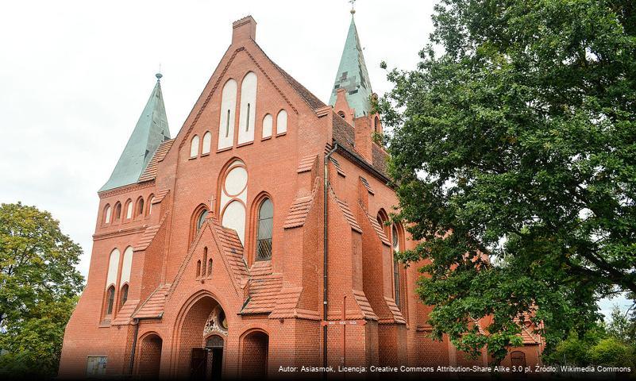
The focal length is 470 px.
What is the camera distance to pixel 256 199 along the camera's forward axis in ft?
61.6

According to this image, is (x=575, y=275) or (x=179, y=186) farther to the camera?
(x=179, y=186)

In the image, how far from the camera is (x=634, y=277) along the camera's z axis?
34.6 ft

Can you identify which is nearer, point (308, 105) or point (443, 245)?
point (443, 245)

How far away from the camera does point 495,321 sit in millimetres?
11328

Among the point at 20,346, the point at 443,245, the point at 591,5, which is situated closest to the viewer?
the point at 591,5

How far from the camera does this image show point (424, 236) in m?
15.2

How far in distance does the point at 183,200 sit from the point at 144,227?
18.5ft

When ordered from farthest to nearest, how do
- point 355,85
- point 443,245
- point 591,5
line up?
point 355,85, point 443,245, point 591,5

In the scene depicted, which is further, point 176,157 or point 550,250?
point 176,157

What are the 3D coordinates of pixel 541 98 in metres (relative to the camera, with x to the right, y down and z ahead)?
(5.79, -2.39, 12.22)

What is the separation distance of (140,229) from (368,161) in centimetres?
1274

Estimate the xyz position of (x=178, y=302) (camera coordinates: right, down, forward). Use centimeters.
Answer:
(-502, 401, 1698)

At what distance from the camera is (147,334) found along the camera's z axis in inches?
699

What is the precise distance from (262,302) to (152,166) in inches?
532

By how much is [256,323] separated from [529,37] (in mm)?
11608

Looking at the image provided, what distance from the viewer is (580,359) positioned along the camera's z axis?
3397 cm

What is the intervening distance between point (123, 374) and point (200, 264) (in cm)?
521

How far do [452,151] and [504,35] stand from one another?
432cm

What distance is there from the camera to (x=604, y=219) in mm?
10078

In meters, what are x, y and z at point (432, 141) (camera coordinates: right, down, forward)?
(3.29, -1.41, 13.62)

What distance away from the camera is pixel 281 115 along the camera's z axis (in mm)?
19281

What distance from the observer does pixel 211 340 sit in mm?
17453
